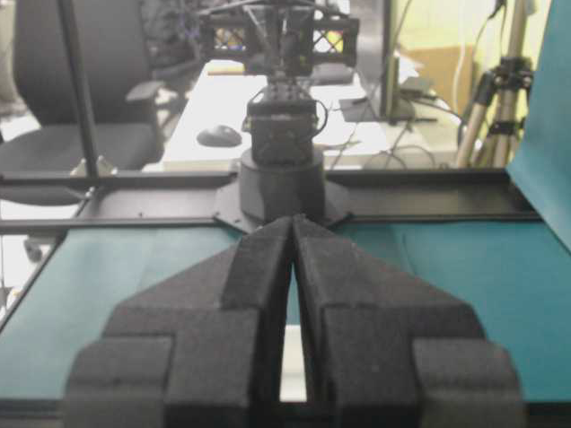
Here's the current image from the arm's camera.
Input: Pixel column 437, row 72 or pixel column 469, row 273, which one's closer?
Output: pixel column 469, row 273
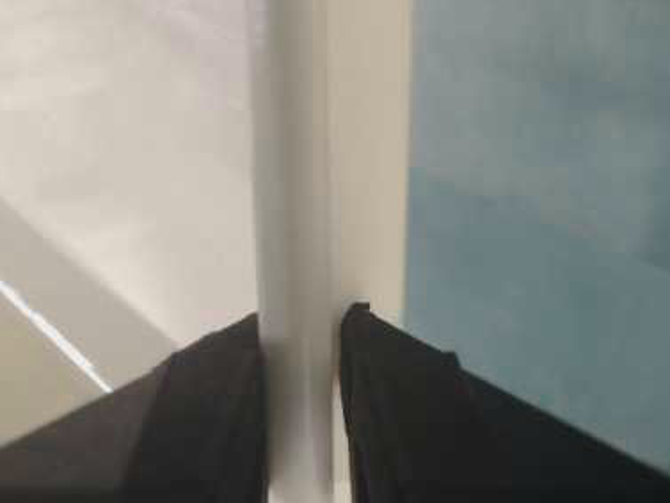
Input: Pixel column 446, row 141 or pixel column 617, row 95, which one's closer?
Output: pixel column 617, row 95
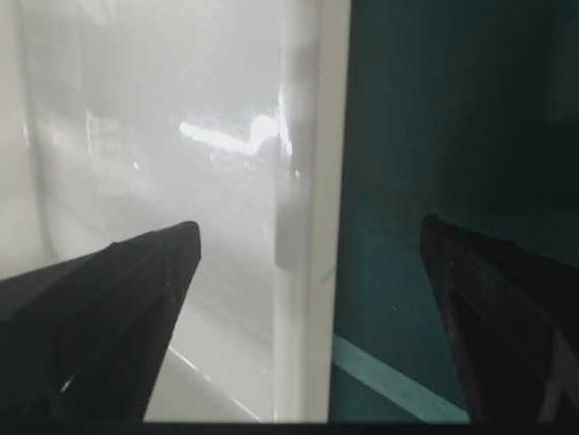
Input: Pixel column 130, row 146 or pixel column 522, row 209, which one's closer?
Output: pixel column 522, row 209
